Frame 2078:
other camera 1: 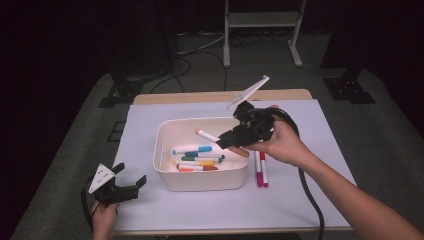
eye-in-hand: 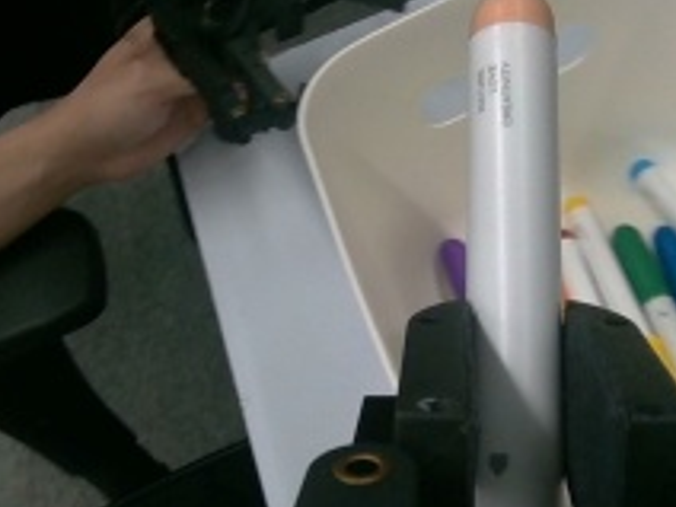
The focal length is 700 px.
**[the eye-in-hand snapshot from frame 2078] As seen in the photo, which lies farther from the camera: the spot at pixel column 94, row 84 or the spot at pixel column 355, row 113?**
The spot at pixel column 94, row 84

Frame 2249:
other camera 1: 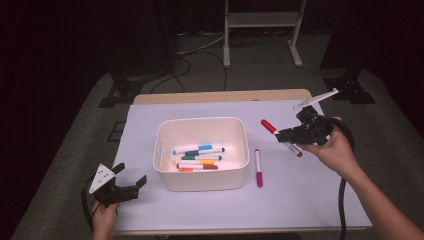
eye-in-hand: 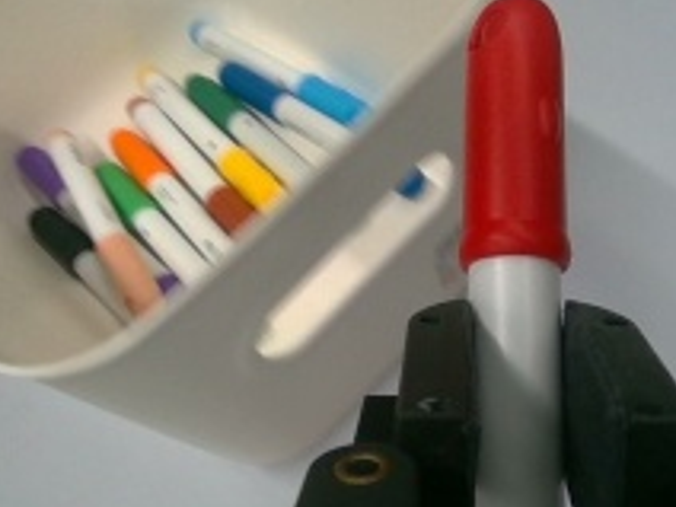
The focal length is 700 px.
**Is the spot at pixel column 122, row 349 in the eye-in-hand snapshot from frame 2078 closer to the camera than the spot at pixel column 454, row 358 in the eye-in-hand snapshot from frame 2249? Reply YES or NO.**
NO

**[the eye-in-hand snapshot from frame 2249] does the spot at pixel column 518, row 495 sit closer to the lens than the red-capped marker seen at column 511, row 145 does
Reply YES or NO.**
YES

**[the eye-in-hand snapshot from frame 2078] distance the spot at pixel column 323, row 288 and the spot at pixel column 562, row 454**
12.4 inches

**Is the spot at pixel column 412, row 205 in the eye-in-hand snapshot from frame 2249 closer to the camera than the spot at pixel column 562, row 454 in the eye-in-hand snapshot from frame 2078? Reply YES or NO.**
NO

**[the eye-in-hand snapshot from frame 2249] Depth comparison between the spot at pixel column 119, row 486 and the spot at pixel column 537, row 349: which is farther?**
The spot at pixel column 119, row 486

